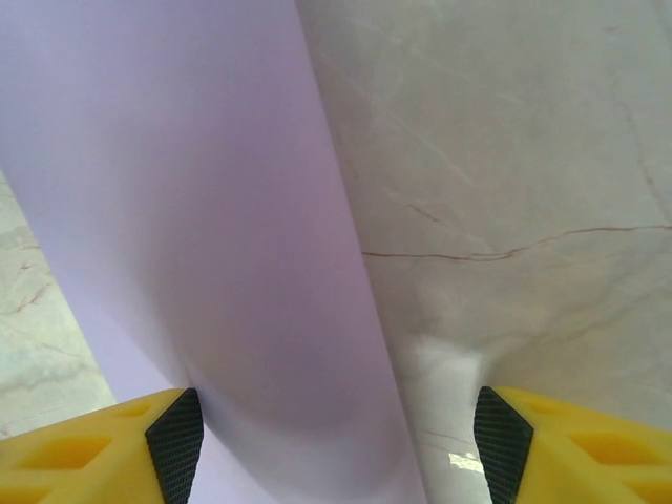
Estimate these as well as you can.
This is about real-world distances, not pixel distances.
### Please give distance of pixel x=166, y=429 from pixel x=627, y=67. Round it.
0.10 meters

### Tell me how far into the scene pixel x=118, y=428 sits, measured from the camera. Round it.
0.07 meters

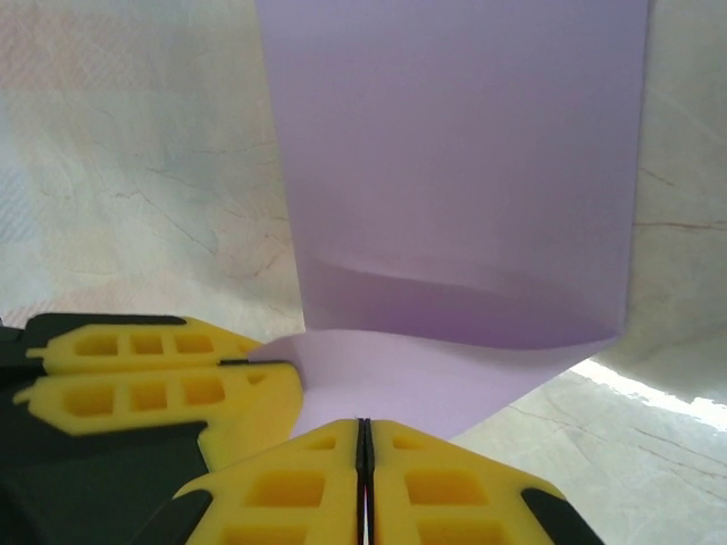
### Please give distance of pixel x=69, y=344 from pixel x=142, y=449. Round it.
0.04 meters

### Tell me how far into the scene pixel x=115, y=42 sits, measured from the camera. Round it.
0.19 meters

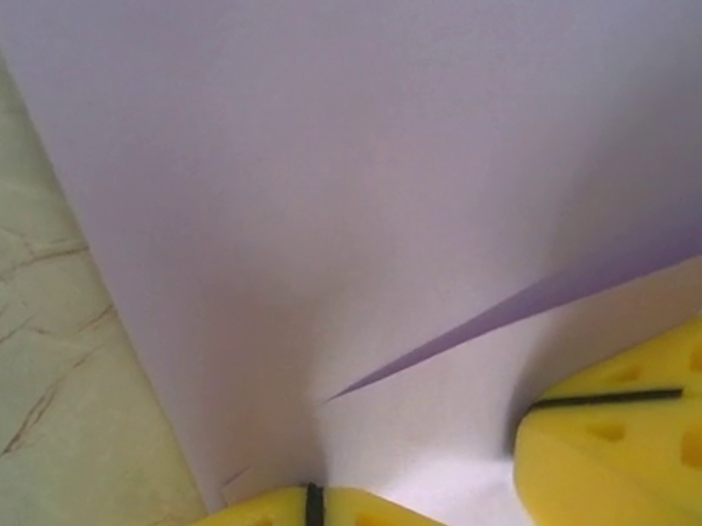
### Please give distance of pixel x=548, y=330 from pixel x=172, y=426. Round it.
0.05 meters

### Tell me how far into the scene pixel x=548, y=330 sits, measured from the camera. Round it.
0.10 meters

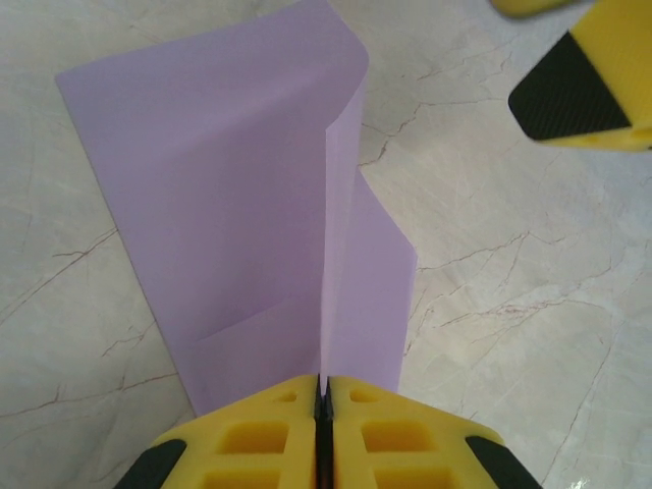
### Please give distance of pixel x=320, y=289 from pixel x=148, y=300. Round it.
0.06 meters

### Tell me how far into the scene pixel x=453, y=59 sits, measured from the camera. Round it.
0.24 meters

